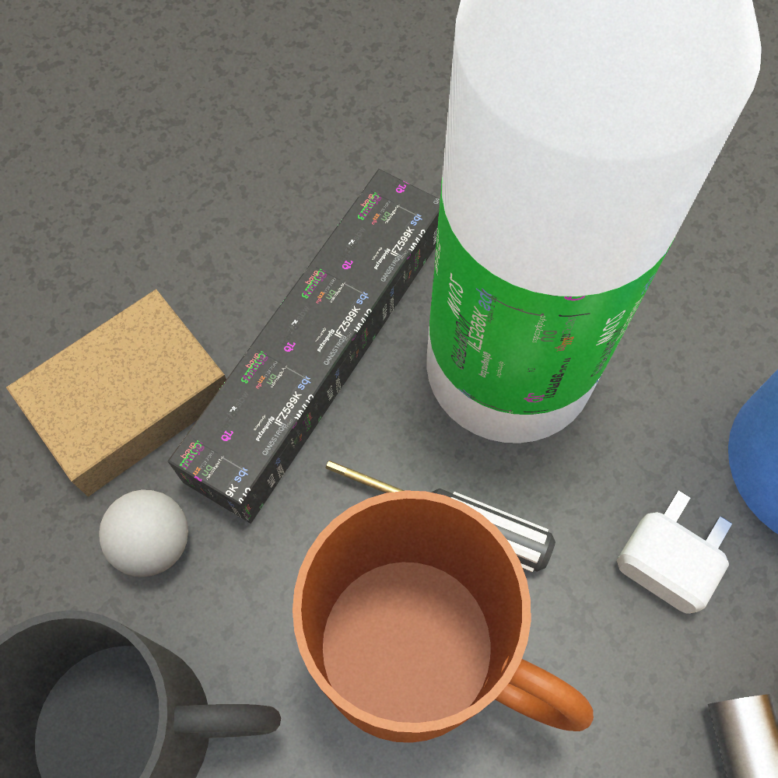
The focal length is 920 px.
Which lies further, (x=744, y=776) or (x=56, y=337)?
(x=56, y=337)

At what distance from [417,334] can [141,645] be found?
21.9 cm

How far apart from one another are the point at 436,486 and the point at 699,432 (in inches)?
5.38

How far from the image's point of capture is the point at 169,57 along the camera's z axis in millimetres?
560

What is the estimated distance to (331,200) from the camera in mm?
520

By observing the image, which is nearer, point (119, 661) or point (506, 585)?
point (506, 585)

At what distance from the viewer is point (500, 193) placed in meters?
0.28

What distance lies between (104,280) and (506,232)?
0.28 m

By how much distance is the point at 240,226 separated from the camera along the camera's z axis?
0.51m

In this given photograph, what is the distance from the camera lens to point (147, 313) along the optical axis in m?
0.46

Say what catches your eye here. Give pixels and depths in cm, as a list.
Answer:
- mug (106, 703): 41.3 cm

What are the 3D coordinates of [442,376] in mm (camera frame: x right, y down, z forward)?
(26, -6, 441)

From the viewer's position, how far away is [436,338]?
1.385 feet

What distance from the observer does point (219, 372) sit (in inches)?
17.69

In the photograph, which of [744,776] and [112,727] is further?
[112,727]

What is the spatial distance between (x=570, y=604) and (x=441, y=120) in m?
0.29

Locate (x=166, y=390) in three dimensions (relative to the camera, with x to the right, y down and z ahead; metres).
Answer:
(-0.108, 0.001, 0.446)

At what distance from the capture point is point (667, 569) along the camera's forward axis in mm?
415
